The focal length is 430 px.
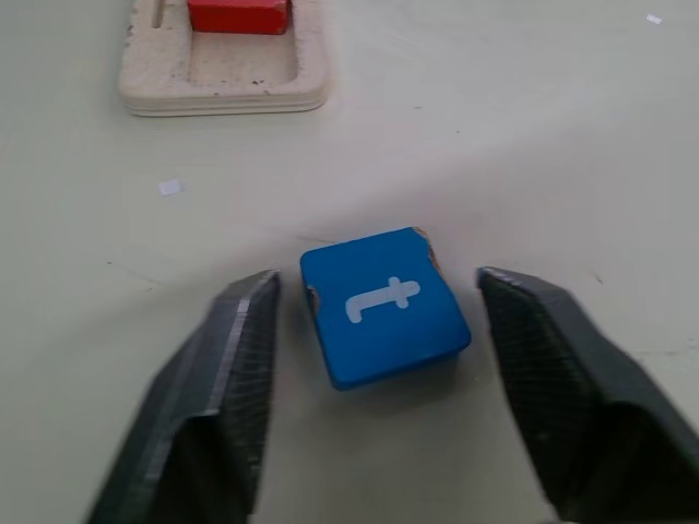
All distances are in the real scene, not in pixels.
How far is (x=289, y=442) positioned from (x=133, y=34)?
0.427 feet

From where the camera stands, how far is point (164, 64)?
0.424 feet

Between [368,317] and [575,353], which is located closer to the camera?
[575,353]

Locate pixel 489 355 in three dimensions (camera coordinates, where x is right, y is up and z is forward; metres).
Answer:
(0.033, -0.021, 0.096)

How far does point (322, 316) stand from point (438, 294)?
2.6 centimetres

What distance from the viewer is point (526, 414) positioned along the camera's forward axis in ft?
0.257

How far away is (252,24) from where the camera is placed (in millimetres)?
139

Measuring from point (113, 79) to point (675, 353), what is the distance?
0.548 feet

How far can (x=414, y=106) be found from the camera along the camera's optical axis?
130mm

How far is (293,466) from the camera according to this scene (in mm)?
82

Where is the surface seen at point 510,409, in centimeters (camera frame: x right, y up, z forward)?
(3.2, -2.9, 8.4)

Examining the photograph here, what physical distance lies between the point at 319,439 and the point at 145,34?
0.431ft

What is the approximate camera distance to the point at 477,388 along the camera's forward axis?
91mm

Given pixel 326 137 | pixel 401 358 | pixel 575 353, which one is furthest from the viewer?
pixel 326 137

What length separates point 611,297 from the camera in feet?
0.334

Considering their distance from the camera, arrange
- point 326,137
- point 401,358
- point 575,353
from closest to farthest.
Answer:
1. point 575,353
2. point 401,358
3. point 326,137

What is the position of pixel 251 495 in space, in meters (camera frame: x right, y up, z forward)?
(-0.015, -0.038, 0.070)

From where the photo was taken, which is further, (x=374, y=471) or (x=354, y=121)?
(x=354, y=121)

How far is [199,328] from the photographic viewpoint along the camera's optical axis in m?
0.077

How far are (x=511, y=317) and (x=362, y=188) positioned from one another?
0.171 ft

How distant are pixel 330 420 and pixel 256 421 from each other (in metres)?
0.017

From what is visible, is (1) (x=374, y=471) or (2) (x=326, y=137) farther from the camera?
(2) (x=326, y=137)

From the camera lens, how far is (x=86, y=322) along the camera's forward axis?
9.6cm
